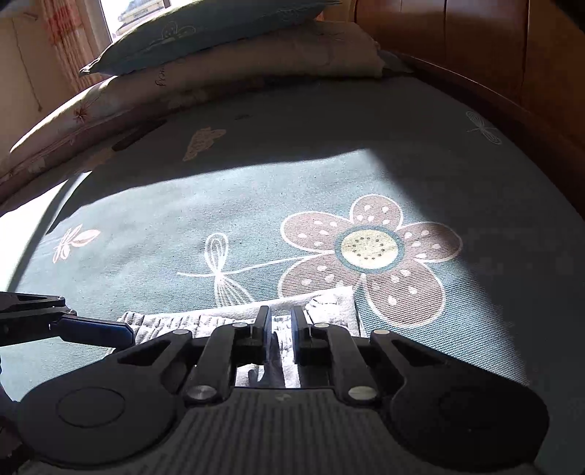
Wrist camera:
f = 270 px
Prompt: Say how much deeper the bed at (329,175) sits than the gathered waistband at (205,322).
Response: The gap is 11.7 cm.

Prompt: What's the range from the camera to pixel (158,304)?
Response: Roughly 21.0 cm from the viewpoint.

Prompt: what depth is pixel (365,36) at
Response: Pixel (365,36) sits about 53.7 cm away.

Prompt: Is pixel (509,195) at a shallower depth than pixel (173,64)? Answer yes or no.
Response: Yes

Prompt: Kindly provide the distance between the gathered waistband at (205,322) and the bed at (329,175).
Response: 20.0 cm or so.

Prompt: Can you tell me which is farther away, pixel (142,295) or pixel (374,129)?
Response: Pixel (374,129) is deeper.

Prompt: How much distance separates the camera from pixel (277,76)?
Response: Maybe 59.1 cm.

Prompt: Kindly provide the distance between pixel (142,295) and pixel (509,195).
Response: Roughly 37.9 cm.

